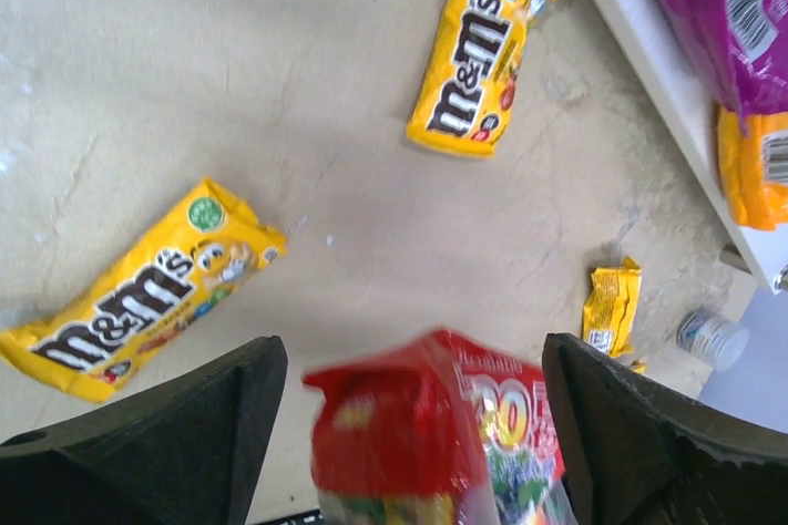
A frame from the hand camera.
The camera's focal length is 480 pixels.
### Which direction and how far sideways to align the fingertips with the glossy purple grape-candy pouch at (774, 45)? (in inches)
Right by 6.8 inches.

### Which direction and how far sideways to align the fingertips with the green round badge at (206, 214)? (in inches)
Left by 4.0 inches.

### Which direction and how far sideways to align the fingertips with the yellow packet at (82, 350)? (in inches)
Left by 6.2 inches.

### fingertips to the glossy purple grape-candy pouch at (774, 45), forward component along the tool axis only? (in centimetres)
15.5 centimetres.

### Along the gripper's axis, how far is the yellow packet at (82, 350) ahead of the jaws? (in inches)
1.4 inches.

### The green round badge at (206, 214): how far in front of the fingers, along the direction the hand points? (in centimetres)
8.3 centimetres.

